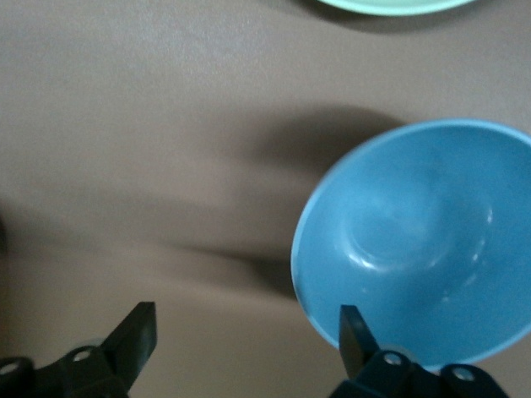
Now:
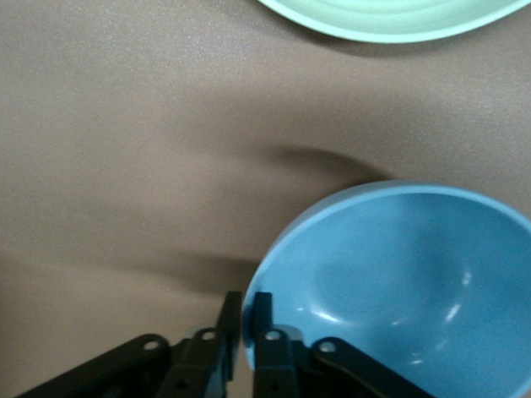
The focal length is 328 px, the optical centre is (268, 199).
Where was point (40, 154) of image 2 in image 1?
[79, 123]
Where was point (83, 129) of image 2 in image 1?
[119, 100]
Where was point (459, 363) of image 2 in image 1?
[459, 311]
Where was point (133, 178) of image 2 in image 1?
[163, 145]
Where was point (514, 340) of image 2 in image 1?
[508, 285]
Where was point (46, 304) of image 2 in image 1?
[78, 266]
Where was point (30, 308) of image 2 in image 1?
[64, 270]
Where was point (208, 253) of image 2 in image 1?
[229, 216]
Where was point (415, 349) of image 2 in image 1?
[419, 302]
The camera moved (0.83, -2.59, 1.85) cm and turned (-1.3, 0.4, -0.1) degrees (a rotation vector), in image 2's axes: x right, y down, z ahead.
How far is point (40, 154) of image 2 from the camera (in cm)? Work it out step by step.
Match in image 1: (79, 123)
Lens distortion: small
Without the rotation = (79, 123) rotated by (1.3, -0.4, 0.1) degrees = (75, 114)
Parallax in y = 114 - 154 = -40 px
Pixels from centre = 114 - 199 = -85 px
Depth = (focal length * move down - pixels from centre * move ahead) / parallax = (328 * (-2.59) - (-85) * 1.85) / (-40) = (-849.52 - (-157.25)) / (-40) = -692.27 / (-40) = 17.3 cm
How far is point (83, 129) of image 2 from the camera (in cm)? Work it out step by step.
Match in image 1: (119, 100)
Lens distortion: small
Without the rotation = (119, 100) rotated by (1.3, -0.4, 0.1) degrees = (115, 91)
Parallax in y = 91 - 129 = -38 px
Pixels from centre = 91 - 199 = -108 px
Depth = (focal length * move down - pixels from centre * move ahead) / parallax = (328 * (-2.59) - (-108) * 1.85) / (-38) = (-849.52 - (-199.8)) / (-38) = -649.72 / (-38) = 17.1 cm
